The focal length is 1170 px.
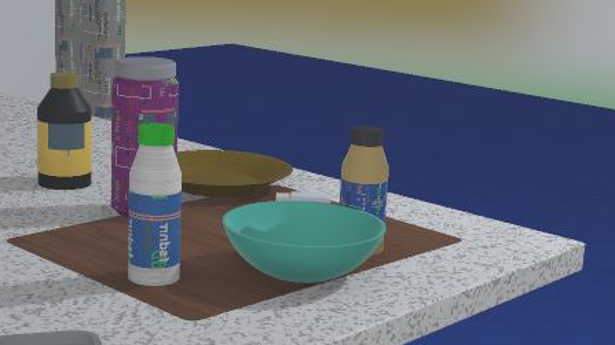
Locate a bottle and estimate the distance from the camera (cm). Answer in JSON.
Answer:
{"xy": [154, 208], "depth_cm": 95.3}

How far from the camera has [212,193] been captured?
1.242 metres

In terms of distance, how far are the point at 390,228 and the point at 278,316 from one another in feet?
0.920

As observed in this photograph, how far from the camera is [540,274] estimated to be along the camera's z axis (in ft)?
3.617

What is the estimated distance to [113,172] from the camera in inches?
45.59

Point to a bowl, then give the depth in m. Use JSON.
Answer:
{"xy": [303, 231], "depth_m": 1.077}

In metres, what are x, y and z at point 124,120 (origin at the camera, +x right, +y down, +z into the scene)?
(-0.178, -0.051, 1.133)

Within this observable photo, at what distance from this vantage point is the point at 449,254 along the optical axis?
3.599ft

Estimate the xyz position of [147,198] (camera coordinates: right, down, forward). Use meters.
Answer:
(-0.130, 0.021, 0.951)

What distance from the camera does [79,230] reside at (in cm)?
111.0

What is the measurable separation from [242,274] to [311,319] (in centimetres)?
11.6

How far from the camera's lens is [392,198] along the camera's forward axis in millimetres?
1286

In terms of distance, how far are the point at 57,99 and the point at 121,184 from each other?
14.8cm

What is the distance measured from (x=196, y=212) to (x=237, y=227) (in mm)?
160

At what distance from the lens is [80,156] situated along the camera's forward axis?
125.0cm

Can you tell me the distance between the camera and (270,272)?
985mm
